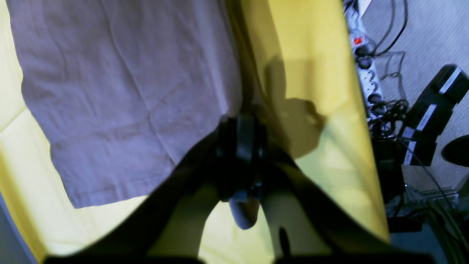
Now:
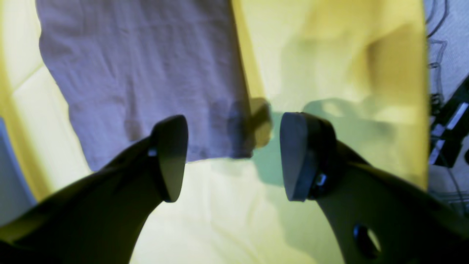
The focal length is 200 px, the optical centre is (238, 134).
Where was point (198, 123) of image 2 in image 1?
[179, 151]
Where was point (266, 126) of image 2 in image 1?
hidden
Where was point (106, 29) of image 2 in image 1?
[88, 73]
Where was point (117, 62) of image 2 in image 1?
[99, 101]
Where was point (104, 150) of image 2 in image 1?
[90, 185]
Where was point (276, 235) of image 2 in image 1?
[261, 248]
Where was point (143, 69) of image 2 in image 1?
[124, 106]
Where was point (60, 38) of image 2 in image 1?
[42, 83]
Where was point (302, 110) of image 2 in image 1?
hidden
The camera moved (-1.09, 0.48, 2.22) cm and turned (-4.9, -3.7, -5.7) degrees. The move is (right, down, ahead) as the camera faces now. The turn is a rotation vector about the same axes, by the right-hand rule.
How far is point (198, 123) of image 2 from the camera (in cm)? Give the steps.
Same point in image 1: (179, 151)
Lens distortion: small
Corrected for the turn = (179, 151) rotated by (4.9, 3.7, 5.7) degrees = (192, 129)
Disparity in x = 192 - 198 = -6 px, too small to triangulate
Depth by eye: about 19.5 cm
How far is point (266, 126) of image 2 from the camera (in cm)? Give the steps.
Same point in image 1: hidden, so can't triangulate
Depth by eye: about 16.9 cm
